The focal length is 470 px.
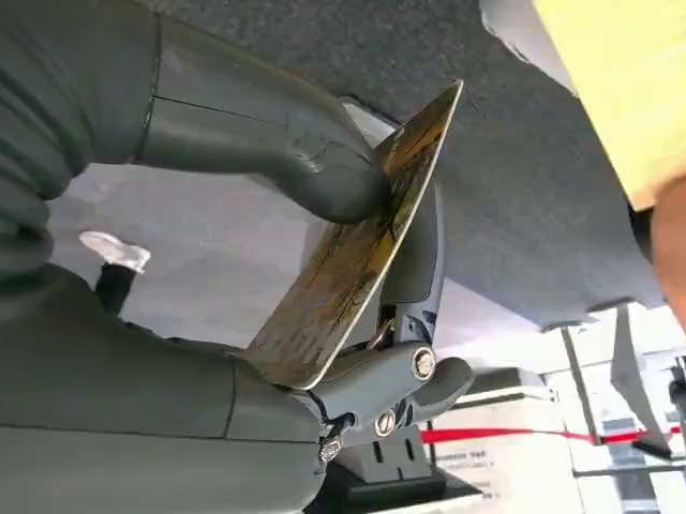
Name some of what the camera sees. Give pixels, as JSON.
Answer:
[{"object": "card", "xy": [348, 262]}]

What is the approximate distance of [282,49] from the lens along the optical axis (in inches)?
43.38

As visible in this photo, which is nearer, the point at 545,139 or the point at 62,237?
the point at 545,139

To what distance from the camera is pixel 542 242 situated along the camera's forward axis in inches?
78.83

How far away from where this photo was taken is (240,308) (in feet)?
8.401

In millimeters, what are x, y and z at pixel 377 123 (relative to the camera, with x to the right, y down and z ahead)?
(98, -369, 1279)

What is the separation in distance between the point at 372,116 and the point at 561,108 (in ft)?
1.782

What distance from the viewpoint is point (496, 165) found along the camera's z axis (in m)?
1.508

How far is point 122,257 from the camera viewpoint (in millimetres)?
1969

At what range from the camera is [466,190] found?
5.364 feet

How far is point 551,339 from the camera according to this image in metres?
3.315

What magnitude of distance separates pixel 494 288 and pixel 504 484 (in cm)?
213.5

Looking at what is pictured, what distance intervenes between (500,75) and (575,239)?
108.9cm

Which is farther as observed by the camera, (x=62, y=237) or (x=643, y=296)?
(x=643, y=296)

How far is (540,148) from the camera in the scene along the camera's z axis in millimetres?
1440

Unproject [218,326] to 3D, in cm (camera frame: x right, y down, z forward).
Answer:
(-74.1, 41.3, 281.4)

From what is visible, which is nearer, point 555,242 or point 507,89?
point 507,89

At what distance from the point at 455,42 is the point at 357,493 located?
3.318 ft
